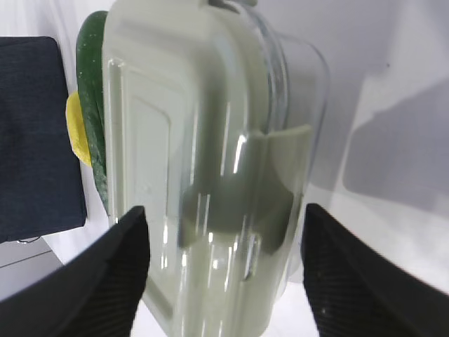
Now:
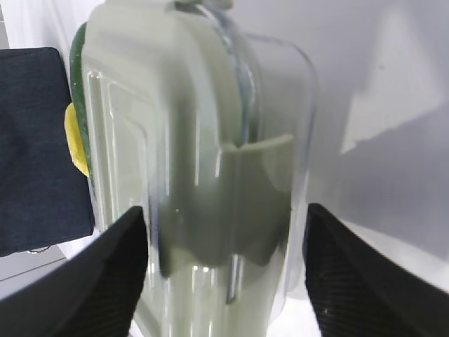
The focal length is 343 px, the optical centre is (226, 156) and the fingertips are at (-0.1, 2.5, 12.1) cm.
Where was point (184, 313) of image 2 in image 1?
[199, 288]
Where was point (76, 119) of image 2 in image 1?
[80, 107]
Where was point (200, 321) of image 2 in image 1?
[215, 296]
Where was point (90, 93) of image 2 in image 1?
[110, 81]
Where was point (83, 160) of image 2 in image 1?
[84, 149]
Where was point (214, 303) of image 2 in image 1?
[230, 279]
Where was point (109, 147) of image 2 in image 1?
[126, 134]
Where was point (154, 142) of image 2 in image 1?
[181, 129]
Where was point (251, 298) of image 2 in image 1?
[262, 276]
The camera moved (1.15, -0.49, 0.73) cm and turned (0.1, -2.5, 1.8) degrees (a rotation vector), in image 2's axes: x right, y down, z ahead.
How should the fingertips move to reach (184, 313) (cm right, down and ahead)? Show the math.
Same point in image 1: (199, 288)
Lens distortion: small
With the camera's turn undone = (199, 288) rotated by (-0.1, 2.5, -1.8) degrees = (218, 289)
Parallax in x = 218 − 184 = 34 px
Pixels from centre = 218 − 226 = -8 px
Depth = (focal length × move right − pixels from centre × move ahead) ÷ parallax = (343 × 1.15 − (-8) × 0.73) ÷ 34 = (394.45 − (-5.84)) ÷ 34 = 400.29 ÷ 34 = 11.8 cm
Right of the camera = (x − centre x) × depth ÷ focal length = (184 − 226) × 11.8 ÷ 343 = -1.4 cm
Down from the camera = (y − centre y) × depth ÷ focal length = (313 − 156) × 11.8 ÷ 343 = 5.4 cm
From the fingertips = (right, down, depth) − fingertips = (-1.4, 5.4, 11.8) − (-0.1, 2.5, 12.1) = (-1.3, 2.9, -0.3) cm
Between the fingers? no
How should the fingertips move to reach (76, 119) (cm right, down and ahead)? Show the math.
Same point in image 1: (80, 107)
Lens distortion: small
With the camera's turn undone = (80, 107) rotated by (-0.1, 2.5, -1.8) degrees = (96, 113)
Parallax in x = 96 − 76 = 20 px
Pixels from centre = 96 − 226 = -130 px
Depth = (focal length × move right − pixels from centre × move ahead) ÷ parallax = (343 × 1.15 − (-130) × 0.73) ÷ 20 = (394.45 − (-94.9)) ÷ 20 = 489.35 ÷ 20 = 24.5 cm
Right of the camera ≈ -10.5 cm
Down from the camera ≈ -2.6 cm
From the fingertips = (right, down, depth) − fingertips = (-10.5, -2.6, 24.5) − (-0.1, 2.5, 12.1) = (-10.4, -5.1, 12.4) cm
Between the fingers? no
